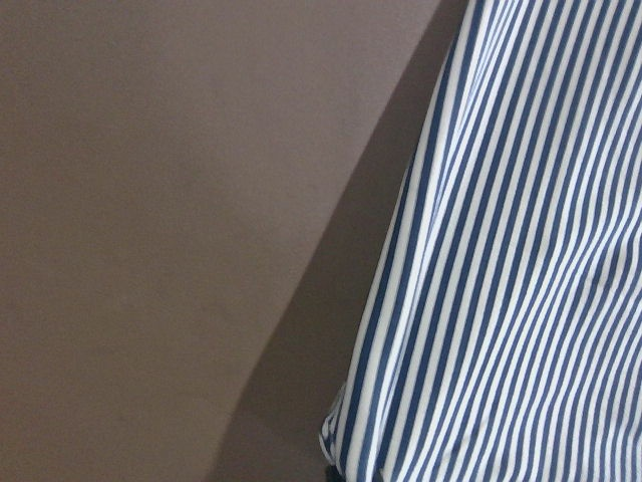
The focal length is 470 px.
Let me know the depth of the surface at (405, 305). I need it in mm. It's 164 millimeters away.
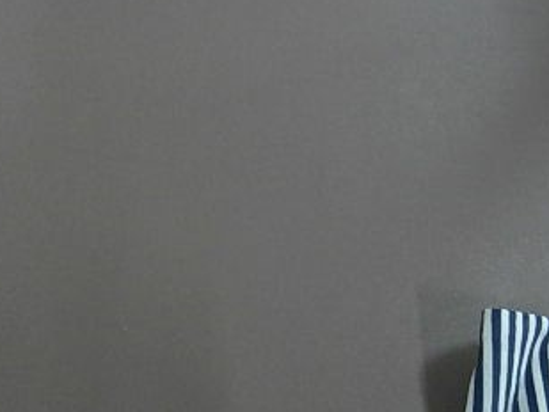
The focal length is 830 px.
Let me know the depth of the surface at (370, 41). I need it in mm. It's 348 millimeters away.
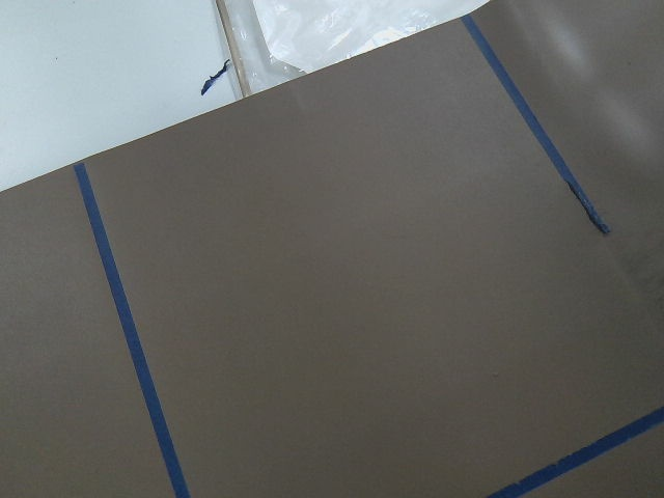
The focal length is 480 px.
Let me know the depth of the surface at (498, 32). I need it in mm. It's 482 millimeters away.
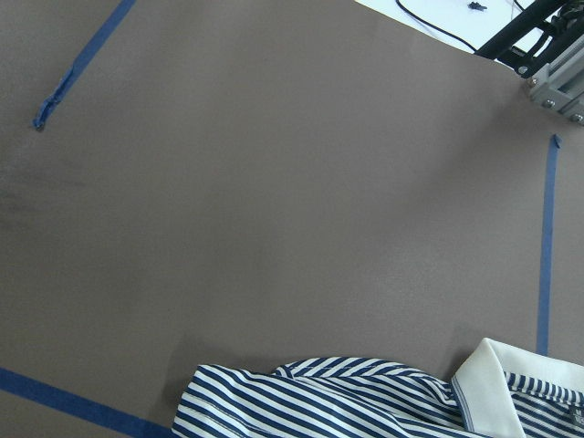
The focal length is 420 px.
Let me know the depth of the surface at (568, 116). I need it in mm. It's 419 millimeters away.
